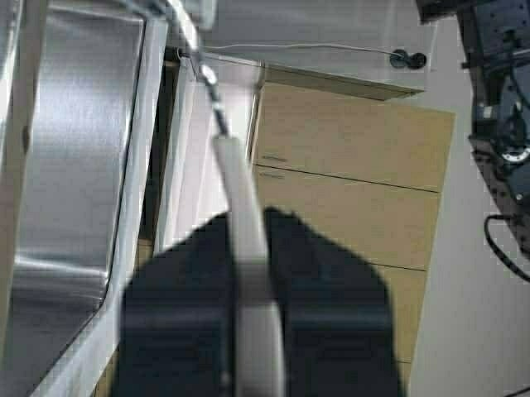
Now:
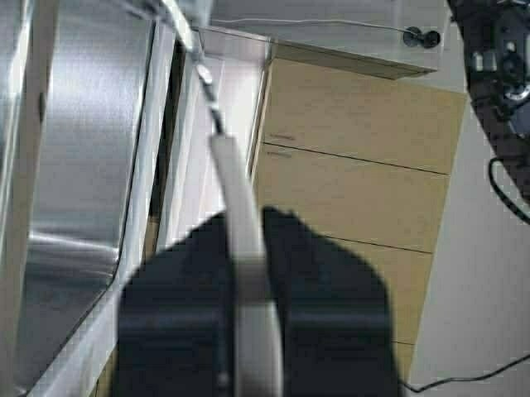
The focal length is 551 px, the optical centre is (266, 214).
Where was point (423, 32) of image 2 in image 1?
[409, 54]
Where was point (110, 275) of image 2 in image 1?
[99, 298]
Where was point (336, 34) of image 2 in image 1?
[325, 57]
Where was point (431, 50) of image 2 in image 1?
[417, 70]
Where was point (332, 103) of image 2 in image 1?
[323, 125]
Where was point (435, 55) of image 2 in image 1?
[421, 75]
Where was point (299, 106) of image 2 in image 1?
[291, 128]
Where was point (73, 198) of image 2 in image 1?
[61, 224]
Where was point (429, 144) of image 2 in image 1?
[420, 163]
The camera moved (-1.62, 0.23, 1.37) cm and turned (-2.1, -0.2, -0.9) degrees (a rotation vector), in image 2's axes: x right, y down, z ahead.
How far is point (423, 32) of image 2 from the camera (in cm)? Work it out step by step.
Same point in image 1: (409, 54)
Lens distortion: small
With the camera's turn undone = (409, 54) rotated by (2.1, 0.2, 0.9) degrees = (415, 34)
Disparity in x = 415 - 423 = -8 px, too small to triangulate
Depth ~ 189.5 cm
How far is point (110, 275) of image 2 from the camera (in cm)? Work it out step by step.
Same point in image 1: (99, 298)
Lens distortion: small
With the camera's turn undone = (99, 298) rotated by (2.1, 0.2, 0.9) degrees = (101, 275)
Disparity in x = 101 - 110 = -9 px, too small to triangulate
Depth ~ 69.3 cm
